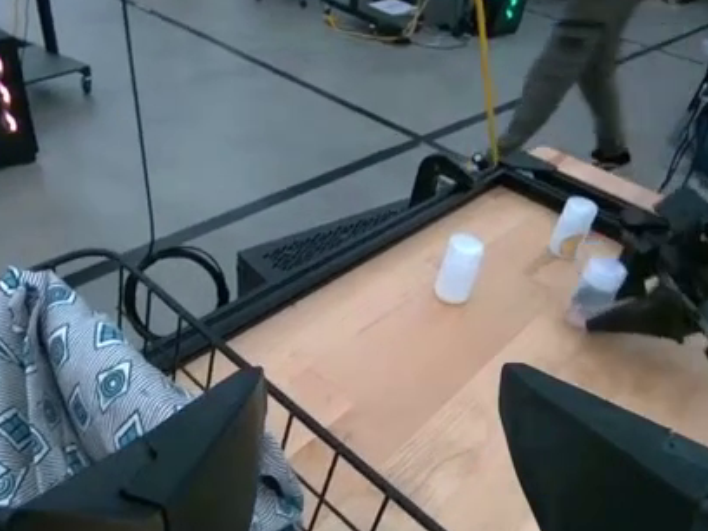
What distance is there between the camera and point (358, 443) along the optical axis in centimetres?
39.0

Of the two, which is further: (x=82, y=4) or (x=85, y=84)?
(x=82, y=4)

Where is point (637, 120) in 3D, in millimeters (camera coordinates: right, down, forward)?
(1740, -889, 3537)

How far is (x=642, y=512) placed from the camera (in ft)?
0.216

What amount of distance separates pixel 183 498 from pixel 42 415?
0.684 ft

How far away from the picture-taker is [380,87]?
3.465m

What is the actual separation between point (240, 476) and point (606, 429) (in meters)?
0.053

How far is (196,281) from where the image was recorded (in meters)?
1.732

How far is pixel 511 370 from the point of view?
0.340 ft

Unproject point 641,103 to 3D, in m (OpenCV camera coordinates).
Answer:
(1.885, -1.066, 3.790)

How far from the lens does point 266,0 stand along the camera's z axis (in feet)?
15.470

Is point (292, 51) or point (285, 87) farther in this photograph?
point (292, 51)

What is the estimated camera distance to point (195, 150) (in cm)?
254.1

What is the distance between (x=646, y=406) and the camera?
46.3 centimetres

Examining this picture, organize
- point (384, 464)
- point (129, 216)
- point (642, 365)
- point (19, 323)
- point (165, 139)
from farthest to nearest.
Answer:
point (165, 139)
point (129, 216)
point (642, 365)
point (384, 464)
point (19, 323)

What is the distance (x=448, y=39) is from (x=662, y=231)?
4.360 m

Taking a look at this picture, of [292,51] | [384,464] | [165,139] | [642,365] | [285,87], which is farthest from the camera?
[292,51]

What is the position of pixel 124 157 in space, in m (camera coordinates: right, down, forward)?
(-0.997, -0.468, 2.404)

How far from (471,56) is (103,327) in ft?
14.301

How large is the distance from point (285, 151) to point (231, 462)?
103.95 inches

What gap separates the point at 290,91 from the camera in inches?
127.37

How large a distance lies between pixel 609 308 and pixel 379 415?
0.237 metres

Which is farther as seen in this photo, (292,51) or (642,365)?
(292,51)
